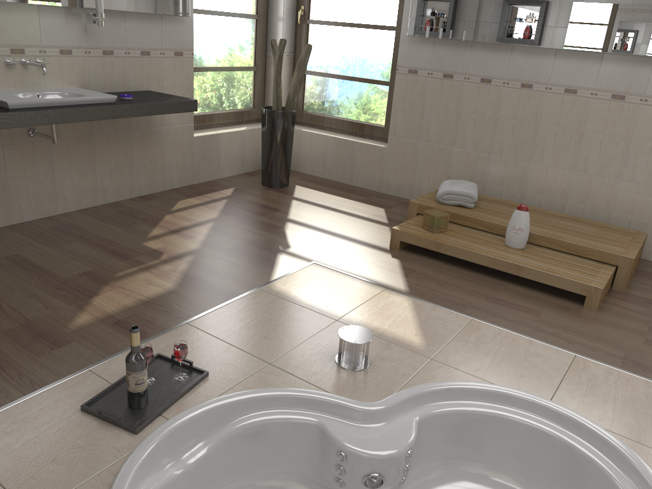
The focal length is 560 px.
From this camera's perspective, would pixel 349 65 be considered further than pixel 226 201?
Yes

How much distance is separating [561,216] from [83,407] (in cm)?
325

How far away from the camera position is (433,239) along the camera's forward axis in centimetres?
351

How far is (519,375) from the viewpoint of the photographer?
240cm

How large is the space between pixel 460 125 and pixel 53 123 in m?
2.87

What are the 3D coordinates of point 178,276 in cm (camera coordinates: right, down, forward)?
(-79, 17, 304)

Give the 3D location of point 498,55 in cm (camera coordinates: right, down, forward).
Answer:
(125, -137, 410)

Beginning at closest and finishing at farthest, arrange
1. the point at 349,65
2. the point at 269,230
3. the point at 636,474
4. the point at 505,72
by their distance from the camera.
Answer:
the point at 636,474, the point at 269,230, the point at 505,72, the point at 349,65

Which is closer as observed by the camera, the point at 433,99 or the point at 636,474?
the point at 636,474

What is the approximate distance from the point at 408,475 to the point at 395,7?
12.3 feet

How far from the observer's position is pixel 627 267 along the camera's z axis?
3.27 m

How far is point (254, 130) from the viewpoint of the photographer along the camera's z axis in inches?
203

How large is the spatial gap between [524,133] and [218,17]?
265 centimetres

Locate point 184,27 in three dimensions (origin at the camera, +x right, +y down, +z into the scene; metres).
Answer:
(-1.06, -1.62, 4.21)

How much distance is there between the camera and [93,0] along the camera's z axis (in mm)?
3495

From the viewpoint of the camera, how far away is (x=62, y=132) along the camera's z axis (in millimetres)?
3646

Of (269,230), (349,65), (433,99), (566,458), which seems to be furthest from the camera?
(349,65)

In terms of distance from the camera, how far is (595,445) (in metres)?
2.07

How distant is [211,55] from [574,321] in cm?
351

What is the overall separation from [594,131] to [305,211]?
82.8 inches

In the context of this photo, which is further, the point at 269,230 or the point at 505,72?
the point at 505,72

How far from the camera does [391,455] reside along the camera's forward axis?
1.97 metres

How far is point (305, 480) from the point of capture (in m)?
2.17
